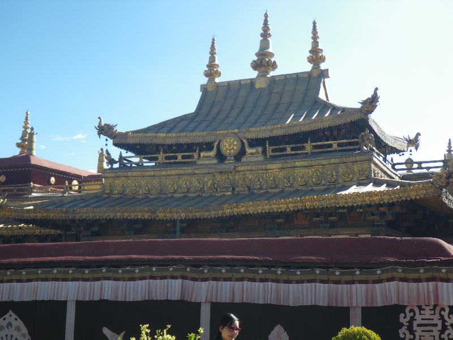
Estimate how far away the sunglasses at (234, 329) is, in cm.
639.5
